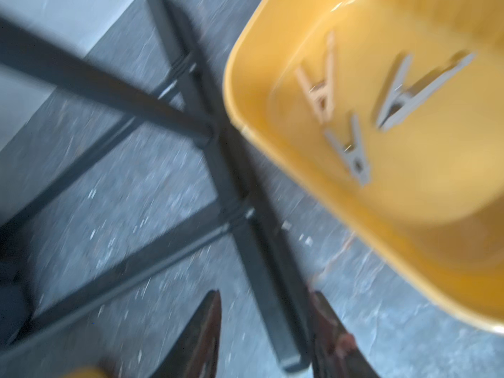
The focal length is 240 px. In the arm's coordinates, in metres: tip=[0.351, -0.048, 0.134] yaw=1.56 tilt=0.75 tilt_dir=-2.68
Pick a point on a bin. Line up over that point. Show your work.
Bin: at (473, 180)
Going straight down, the gripper lands at: (324, 254)
Offset right in the image ~ 0.110 m
Offset up in the image ~ 0.055 m
Image right, in the arm's axes = (cos(yaw), sin(yaw)) = (cos(1.56), sin(1.56)) = (0.011, 1.000)
Image up, in the arm's axes = (-sin(yaw), cos(yaw)) = (-1.000, 0.011)
Move = offset right * image right + offset up * image up = 0.110 * (0.011, 1.000) + 0.055 * (-1.000, 0.011) = (-0.054, 0.111) m
Target = tip + move = (0.351, -0.048) + (-0.054, 0.111) = (0.297, 0.063) m
Length of the move = sqrt((-0.054)**2 + 0.111**2) = 0.123 m
Lined up before the move (within 0.02 m)? 0.123 >= 0.02, so no
